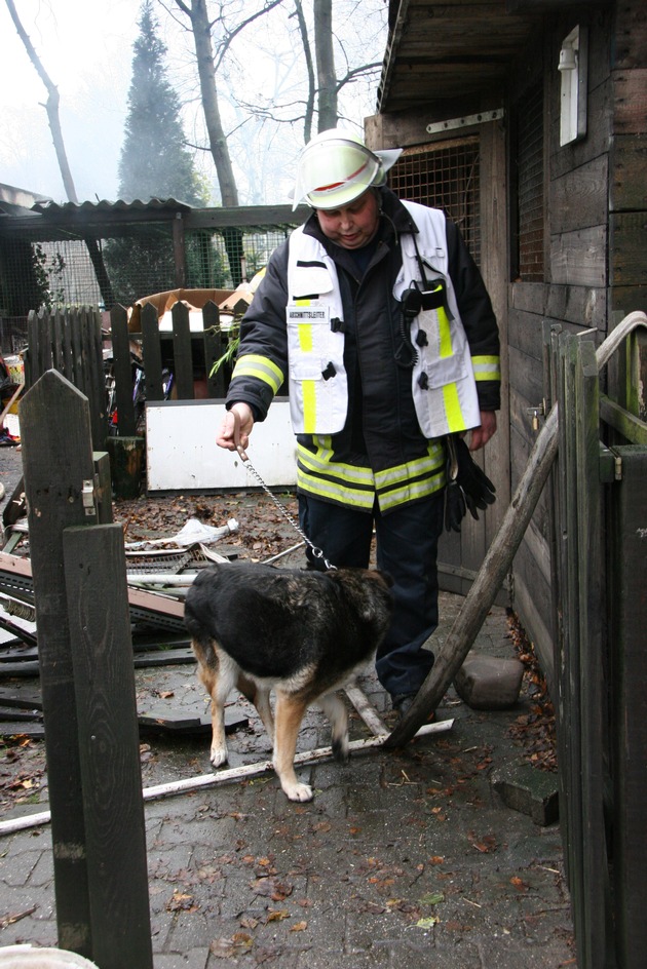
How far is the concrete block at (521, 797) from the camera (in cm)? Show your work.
Endpoints: (491, 784), (558, 784)
Real span ≈ 25.0 cm
Apparent span = 558 - 491 = 67 px
Focal length ≈ 960 px
Distance from the camera = focal length * real span / apparent span = 960 * 25.0 / 67 = 358.2 cm
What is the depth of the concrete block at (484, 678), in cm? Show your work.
Endpoints: (453, 683), (521, 683)
Real span ≈ 32.2 cm
Apparent span = 521 - 453 = 68 px
Distance from the camera = focal length * real span / apparent span = 960 * 32.2 / 68 = 454.6 cm
